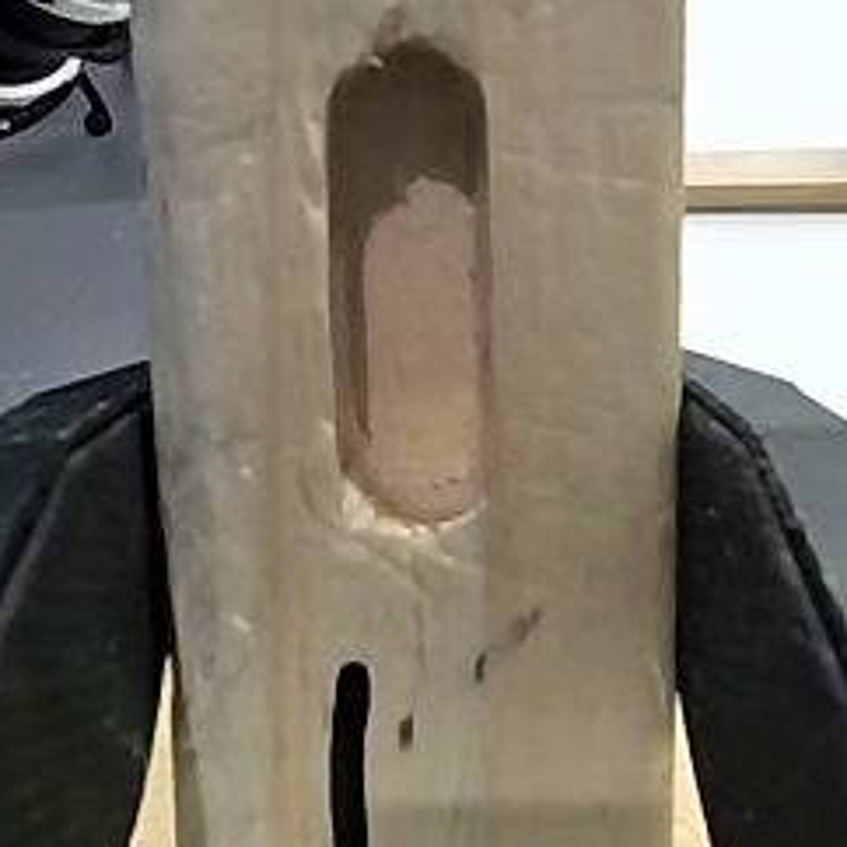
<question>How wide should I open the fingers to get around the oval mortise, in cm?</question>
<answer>Looks like 1.2 cm.</answer>
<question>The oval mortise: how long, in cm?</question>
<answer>3.6 cm.</answer>
